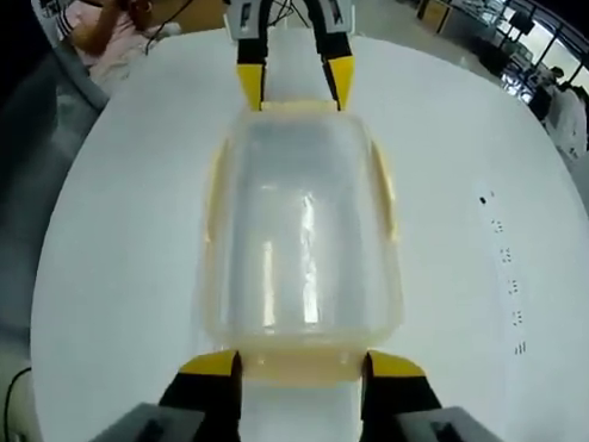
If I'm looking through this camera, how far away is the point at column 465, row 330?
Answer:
20.0cm.
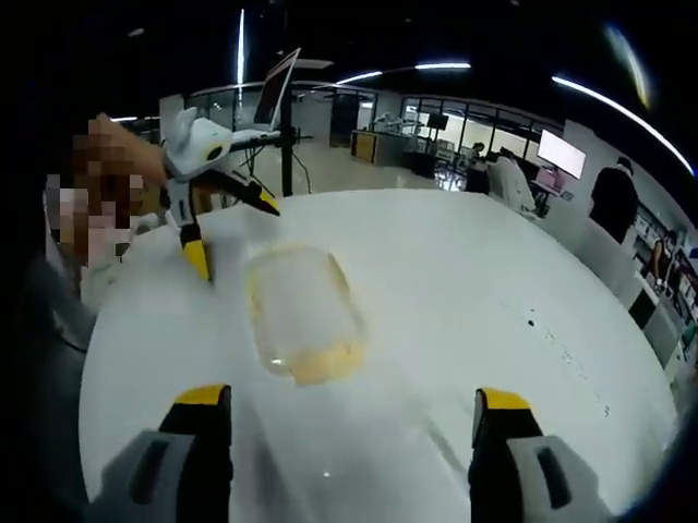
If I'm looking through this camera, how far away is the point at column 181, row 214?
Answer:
21.6cm.
